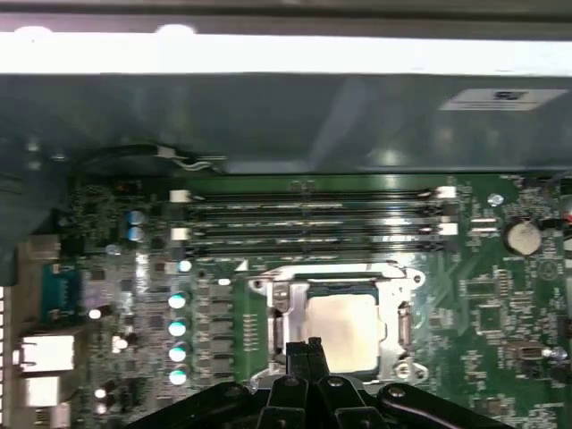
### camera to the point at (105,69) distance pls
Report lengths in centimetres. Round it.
6 centimetres.

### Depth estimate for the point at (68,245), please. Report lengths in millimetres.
185 millimetres.

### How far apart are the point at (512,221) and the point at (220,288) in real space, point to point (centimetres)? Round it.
18 centimetres.

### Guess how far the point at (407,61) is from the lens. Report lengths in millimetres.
62 millimetres.

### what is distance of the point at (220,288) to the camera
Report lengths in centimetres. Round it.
20 centimetres.

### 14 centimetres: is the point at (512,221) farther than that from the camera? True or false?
True.

